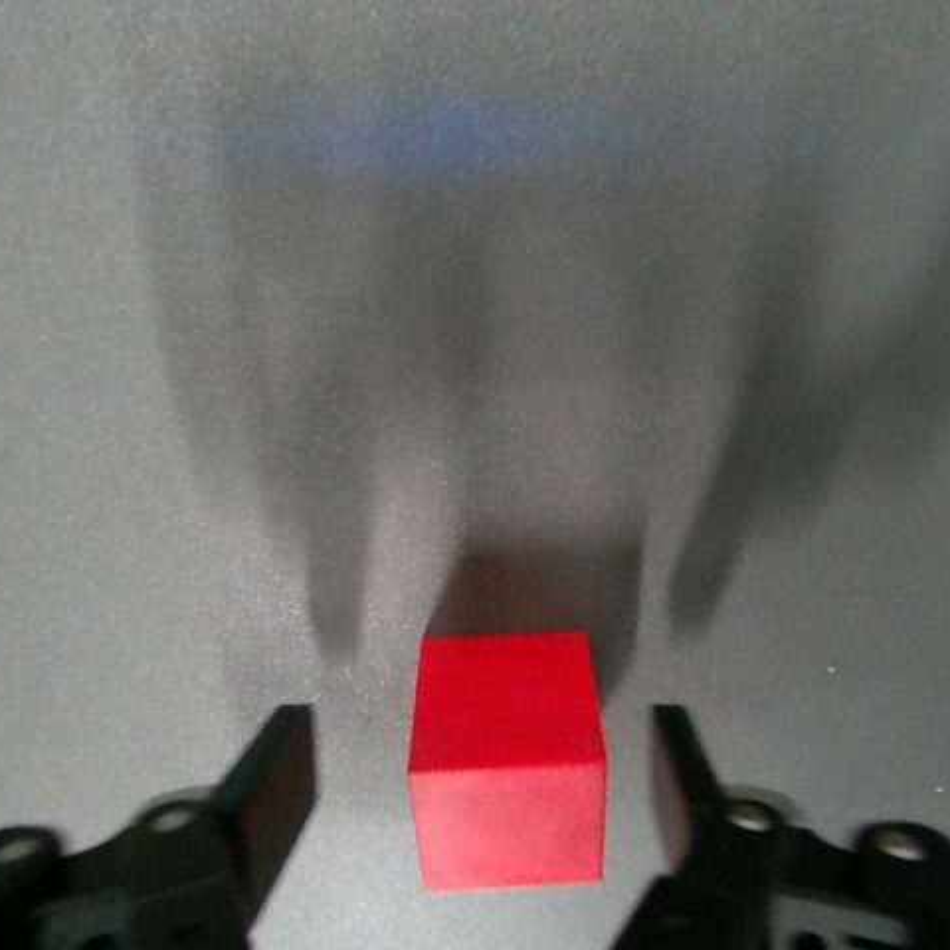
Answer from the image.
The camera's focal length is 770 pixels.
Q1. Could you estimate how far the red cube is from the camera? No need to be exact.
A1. In this image, the depth of the red cube is roughly 5 inches.

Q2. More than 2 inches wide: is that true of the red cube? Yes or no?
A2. No.

